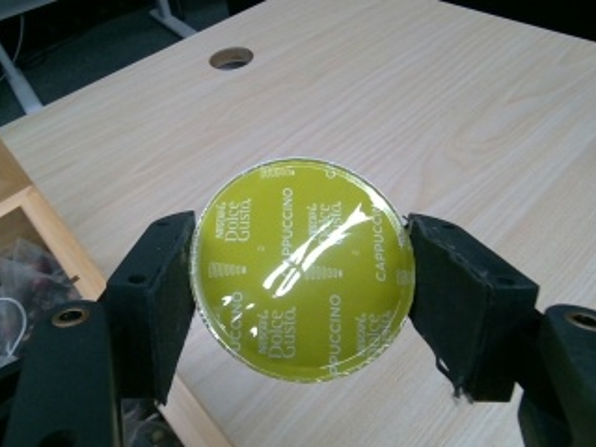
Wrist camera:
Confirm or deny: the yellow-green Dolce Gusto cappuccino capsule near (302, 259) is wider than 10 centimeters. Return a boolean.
false

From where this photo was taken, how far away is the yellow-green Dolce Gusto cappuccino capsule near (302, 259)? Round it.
9 centimeters

